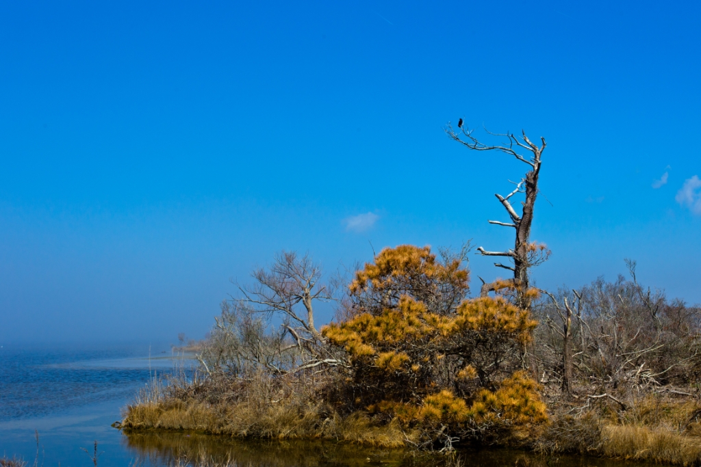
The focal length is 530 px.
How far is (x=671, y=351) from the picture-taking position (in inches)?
609

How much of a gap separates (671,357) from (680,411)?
3.51 metres

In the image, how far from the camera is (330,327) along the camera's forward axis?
1202cm

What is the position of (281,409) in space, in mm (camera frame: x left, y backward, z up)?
(1862, -14352, -4760)

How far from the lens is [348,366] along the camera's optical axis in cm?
1250

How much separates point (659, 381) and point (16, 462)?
1554cm

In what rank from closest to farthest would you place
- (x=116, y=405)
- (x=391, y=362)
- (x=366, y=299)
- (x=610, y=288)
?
(x=391, y=362), (x=366, y=299), (x=116, y=405), (x=610, y=288)

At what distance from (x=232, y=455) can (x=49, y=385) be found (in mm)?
21282

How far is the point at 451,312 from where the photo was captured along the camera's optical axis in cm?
1296

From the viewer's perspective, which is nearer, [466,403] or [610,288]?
[466,403]

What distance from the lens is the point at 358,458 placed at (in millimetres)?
11867

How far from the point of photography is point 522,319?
1119 centimetres

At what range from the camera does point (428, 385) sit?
12.5 metres

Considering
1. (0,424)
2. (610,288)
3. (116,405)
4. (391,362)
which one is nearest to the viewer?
(391,362)

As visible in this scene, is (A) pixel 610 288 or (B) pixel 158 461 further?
(A) pixel 610 288

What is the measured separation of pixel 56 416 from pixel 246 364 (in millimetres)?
7802

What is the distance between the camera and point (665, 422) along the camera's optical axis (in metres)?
11.7

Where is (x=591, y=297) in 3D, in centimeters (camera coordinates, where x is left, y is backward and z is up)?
(-1270, -2792, -339)

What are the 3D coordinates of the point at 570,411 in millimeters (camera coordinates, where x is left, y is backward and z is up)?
(-5080, -12242, -4108)

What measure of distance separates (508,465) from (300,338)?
321 inches

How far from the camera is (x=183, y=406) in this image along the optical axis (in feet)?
53.2

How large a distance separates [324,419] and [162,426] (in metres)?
5.20

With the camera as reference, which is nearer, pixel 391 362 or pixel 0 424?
pixel 391 362
